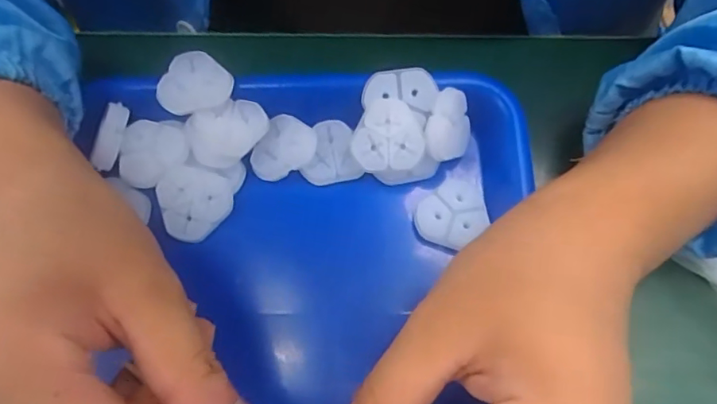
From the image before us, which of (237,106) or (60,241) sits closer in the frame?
(60,241)

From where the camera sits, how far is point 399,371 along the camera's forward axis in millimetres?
172

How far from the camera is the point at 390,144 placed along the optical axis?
0.27 meters

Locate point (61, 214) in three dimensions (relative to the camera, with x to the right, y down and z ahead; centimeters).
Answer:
(-9.8, 0.4, 17.7)

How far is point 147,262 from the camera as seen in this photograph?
18.4cm

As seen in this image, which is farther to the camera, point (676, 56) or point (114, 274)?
point (676, 56)

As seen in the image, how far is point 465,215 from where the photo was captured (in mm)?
269

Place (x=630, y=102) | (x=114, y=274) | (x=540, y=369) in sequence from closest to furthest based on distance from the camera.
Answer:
(x=540, y=369), (x=114, y=274), (x=630, y=102)

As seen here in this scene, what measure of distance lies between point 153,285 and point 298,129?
0.13m

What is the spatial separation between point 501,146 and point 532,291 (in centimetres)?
12.2

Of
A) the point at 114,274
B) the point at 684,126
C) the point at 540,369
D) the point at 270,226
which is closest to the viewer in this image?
the point at 540,369

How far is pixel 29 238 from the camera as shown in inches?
6.46

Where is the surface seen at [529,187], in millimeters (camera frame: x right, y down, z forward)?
(83, -7, 261)

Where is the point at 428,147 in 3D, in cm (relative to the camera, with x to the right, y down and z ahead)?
(3.5, -2.7, 26.7)

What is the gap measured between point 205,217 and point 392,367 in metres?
0.14

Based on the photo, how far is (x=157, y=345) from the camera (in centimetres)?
16.9

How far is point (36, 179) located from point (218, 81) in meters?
0.11

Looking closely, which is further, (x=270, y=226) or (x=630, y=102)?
(x=270, y=226)

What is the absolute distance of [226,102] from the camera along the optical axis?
27.9 centimetres

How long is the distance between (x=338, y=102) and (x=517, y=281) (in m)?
0.16

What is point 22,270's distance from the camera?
6.10 inches

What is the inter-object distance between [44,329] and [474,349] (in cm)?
12.4

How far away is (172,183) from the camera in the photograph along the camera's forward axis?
0.27m
